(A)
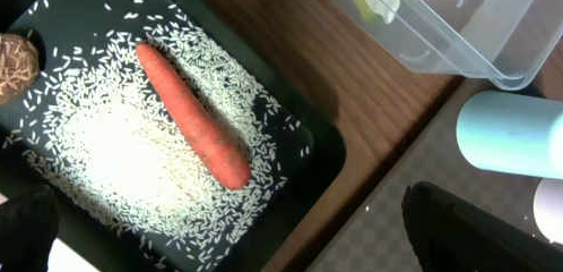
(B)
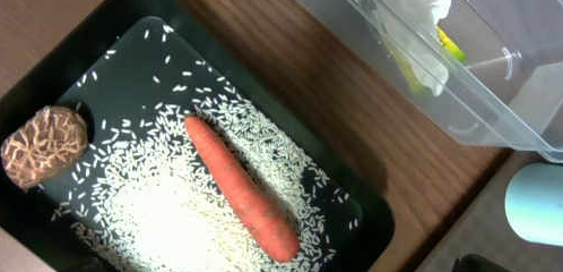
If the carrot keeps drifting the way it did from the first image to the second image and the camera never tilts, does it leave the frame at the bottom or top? bottom
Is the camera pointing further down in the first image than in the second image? yes
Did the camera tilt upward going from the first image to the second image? yes
